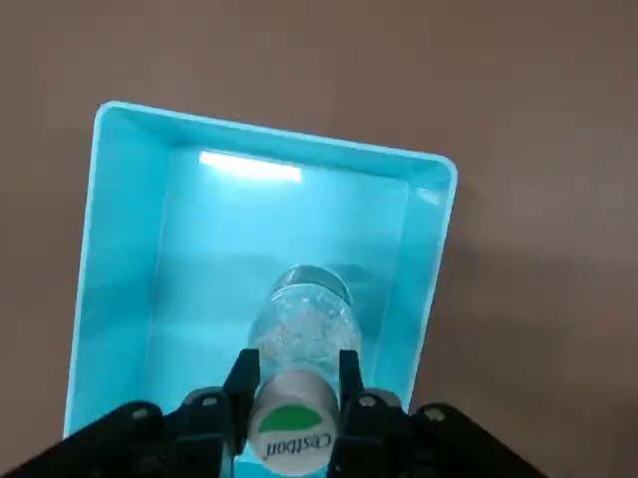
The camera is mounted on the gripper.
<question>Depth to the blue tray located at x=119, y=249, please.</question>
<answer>30.3 cm</answer>
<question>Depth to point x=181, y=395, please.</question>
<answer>38.3 cm</answer>
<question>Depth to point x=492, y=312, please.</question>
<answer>36.6 cm</answer>
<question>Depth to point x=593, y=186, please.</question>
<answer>35.1 cm</answer>
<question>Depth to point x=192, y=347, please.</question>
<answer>37.7 cm</answer>
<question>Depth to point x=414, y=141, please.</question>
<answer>35.1 cm</answer>
